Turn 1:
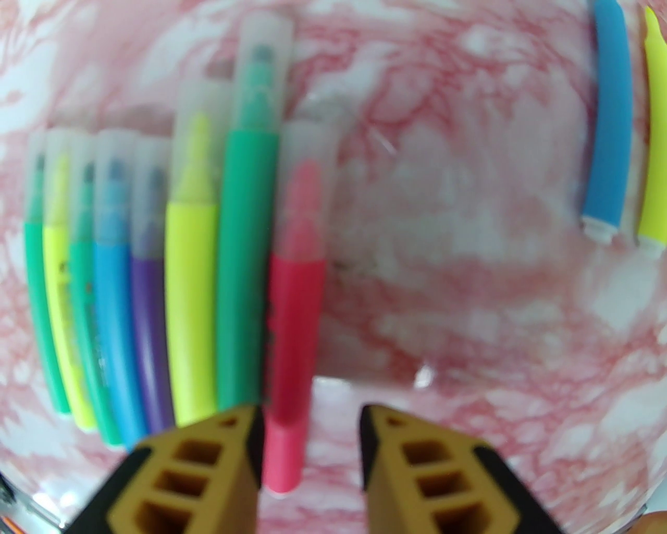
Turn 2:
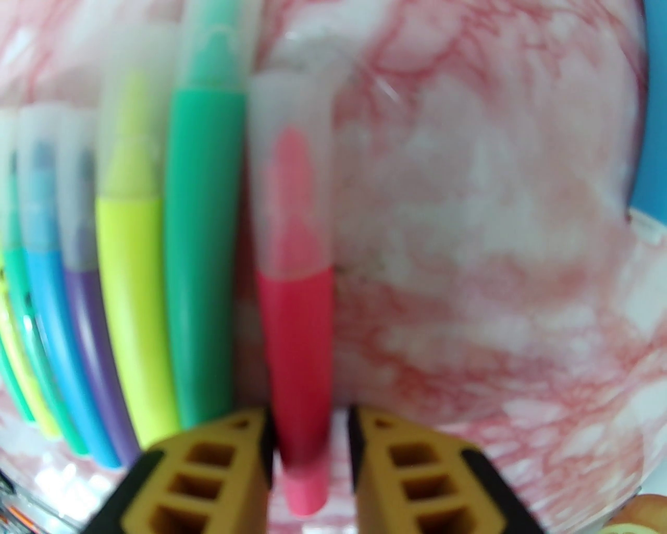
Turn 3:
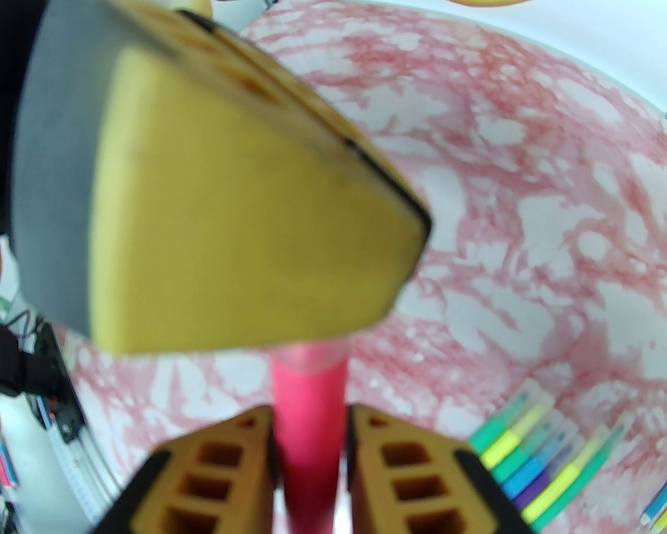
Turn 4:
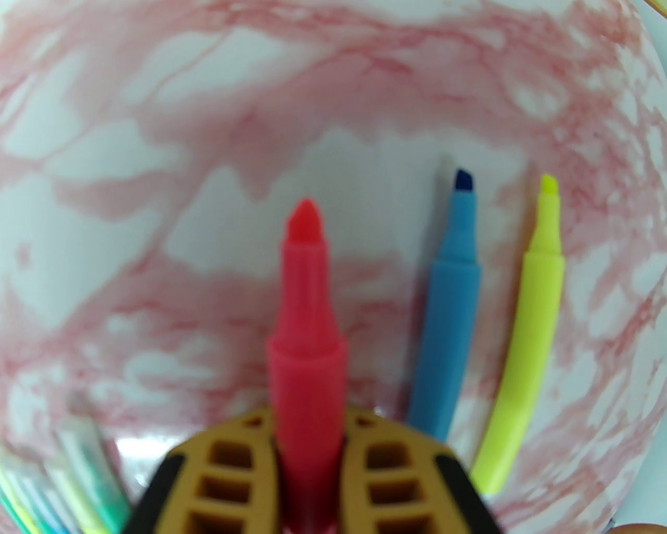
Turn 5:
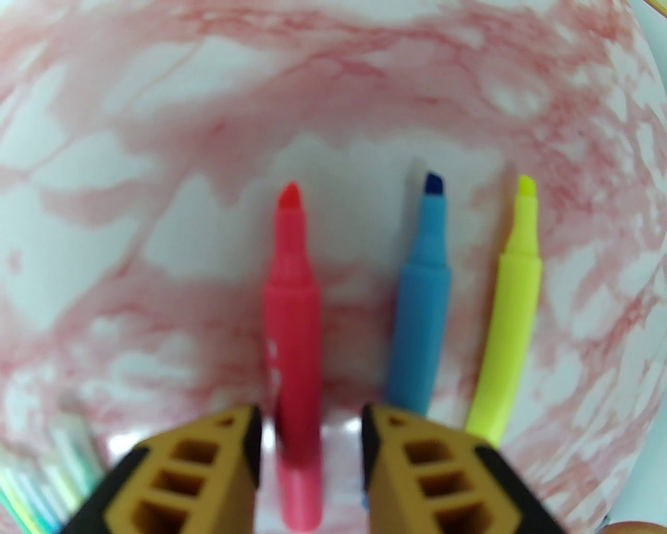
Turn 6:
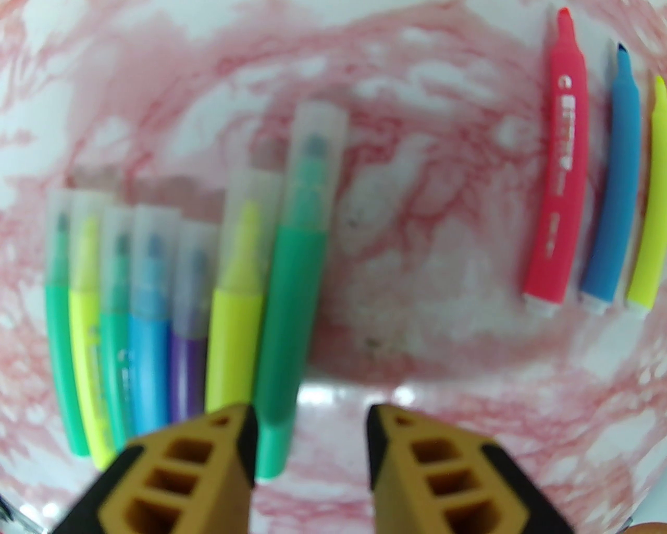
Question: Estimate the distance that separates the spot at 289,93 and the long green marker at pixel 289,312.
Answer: 2.6 inches.

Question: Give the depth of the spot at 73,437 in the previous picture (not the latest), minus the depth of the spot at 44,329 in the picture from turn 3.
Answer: -12.4 inches.

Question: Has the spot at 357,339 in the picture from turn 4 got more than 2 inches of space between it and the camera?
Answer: Yes.

